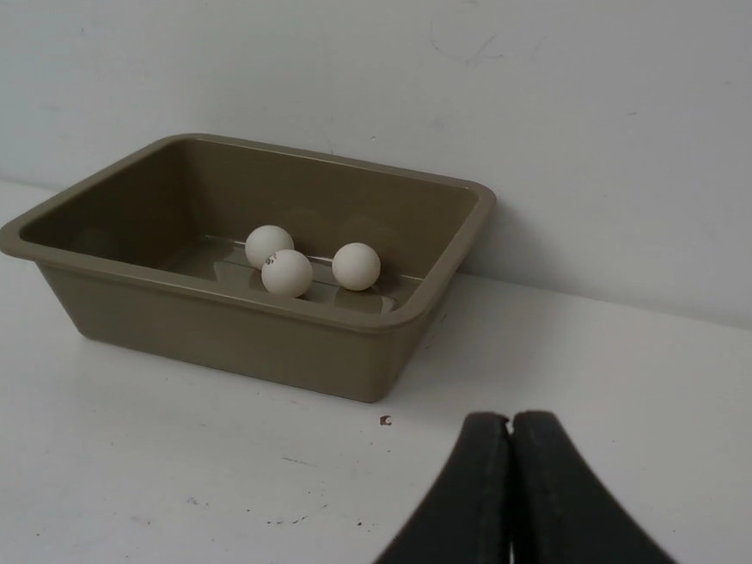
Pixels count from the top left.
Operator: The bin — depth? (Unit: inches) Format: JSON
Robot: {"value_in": 21.0}
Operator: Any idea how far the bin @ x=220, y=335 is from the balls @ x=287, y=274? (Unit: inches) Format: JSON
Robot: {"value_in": 4.2}
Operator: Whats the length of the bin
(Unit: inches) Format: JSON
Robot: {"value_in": 12.2}
